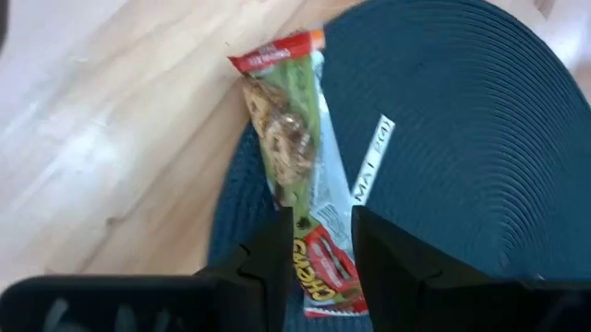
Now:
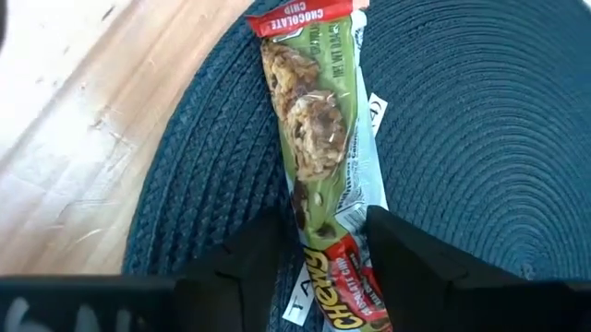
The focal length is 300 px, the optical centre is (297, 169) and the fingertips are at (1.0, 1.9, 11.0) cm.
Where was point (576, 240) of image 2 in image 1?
[542, 237]
